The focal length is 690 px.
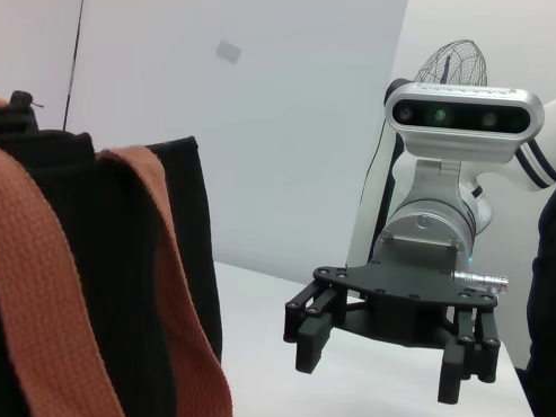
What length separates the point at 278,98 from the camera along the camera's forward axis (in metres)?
0.87

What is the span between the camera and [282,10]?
85.4cm

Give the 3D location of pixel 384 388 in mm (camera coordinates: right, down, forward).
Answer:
(89, 152, 582)

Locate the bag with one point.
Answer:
[26,308]

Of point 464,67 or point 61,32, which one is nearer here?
point 61,32

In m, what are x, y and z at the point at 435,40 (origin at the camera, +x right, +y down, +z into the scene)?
(0.488, -0.522, 2.146)

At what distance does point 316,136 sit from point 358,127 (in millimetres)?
54

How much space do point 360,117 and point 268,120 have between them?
0.12m

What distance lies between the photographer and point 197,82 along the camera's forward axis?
0.89 m

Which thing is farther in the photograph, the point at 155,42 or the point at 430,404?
the point at 155,42

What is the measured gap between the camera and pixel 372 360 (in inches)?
25.20

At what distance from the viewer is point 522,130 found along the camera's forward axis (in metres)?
0.35

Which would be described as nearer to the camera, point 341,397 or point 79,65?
point 341,397

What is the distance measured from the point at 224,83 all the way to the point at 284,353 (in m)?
0.40

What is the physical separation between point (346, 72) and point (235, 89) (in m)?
0.14

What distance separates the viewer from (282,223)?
2.946 feet

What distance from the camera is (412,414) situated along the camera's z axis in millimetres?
543

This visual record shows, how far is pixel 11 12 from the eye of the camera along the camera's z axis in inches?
30.56
